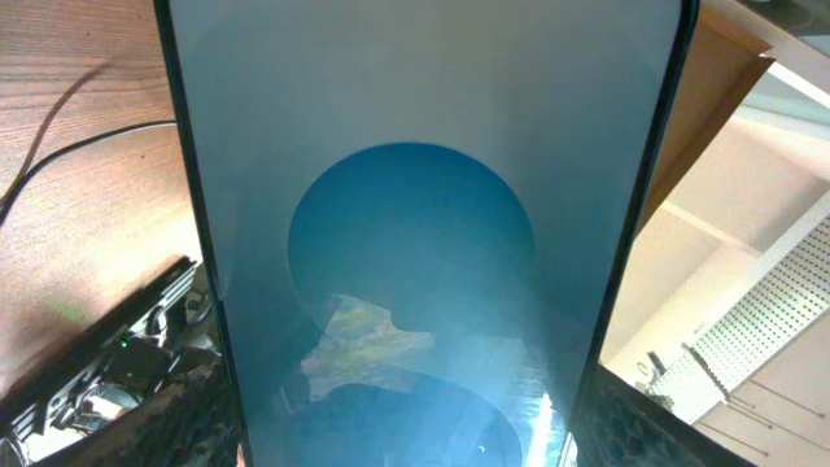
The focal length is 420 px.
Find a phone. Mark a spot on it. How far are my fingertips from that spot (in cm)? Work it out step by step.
Where the fingertips would meet: pixel (411, 383), depth ≈ 9.5 cm
Phone: pixel (422, 135), depth ≈ 7.1 cm
Forward = object depth - fingertip depth = 7.1 - 9.5 = -2.4 cm
Right of the fingertips ≈ 0.2 cm
Down from the fingertips ≈ -5.0 cm
Straight-line distance = √(forward² + right² + down²) = √((-2.4)² + 0.2² + (-5.0)²) = 5.5 cm
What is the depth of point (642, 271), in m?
2.917
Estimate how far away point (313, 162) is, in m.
0.073
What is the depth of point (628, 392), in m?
0.076
